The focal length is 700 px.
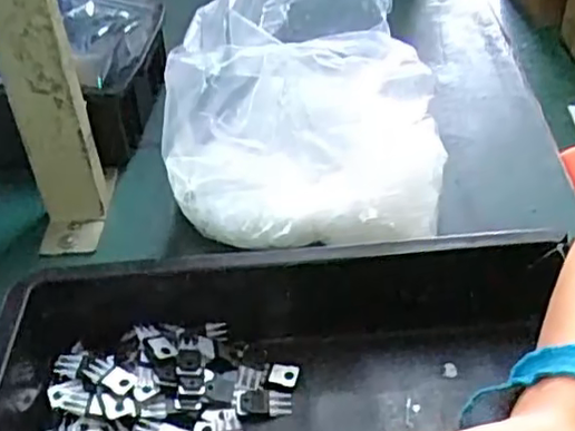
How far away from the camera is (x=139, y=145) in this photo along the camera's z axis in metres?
0.684

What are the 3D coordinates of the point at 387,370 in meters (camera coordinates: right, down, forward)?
(0.066, 0.103, 0.469)

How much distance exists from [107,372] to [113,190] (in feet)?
0.843

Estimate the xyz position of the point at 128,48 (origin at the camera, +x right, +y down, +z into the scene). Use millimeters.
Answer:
(-150, -158, 663)

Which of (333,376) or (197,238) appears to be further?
(197,238)

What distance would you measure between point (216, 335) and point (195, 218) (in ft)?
0.394

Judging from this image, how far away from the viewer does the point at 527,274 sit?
1.524ft

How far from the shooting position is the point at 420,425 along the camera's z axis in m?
0.430

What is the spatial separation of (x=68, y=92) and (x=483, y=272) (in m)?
0.331

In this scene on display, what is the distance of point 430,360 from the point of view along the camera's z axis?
47.7cm

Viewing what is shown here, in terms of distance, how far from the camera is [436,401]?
44.1 centimetres

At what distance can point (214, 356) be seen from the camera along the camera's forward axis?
46.0 cm

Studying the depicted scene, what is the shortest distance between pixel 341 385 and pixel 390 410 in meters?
0.036

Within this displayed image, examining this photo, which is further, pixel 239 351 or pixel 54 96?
pixel 54 96

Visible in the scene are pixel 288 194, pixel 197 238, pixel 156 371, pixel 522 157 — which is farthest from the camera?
pixel 522 157

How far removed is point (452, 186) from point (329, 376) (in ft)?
0.798

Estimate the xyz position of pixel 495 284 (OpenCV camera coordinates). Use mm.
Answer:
(139, 46, 468)

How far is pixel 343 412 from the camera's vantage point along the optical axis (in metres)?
0.442

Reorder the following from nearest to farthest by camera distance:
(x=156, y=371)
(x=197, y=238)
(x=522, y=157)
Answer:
(x=156, y=371) → (x=197, y=238) → (x=522, y=157)

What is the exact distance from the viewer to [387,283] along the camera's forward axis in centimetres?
47.0

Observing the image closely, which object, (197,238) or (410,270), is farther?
(197,238)

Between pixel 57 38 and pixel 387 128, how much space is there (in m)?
0.249

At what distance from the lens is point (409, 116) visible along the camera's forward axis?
51.5 cm
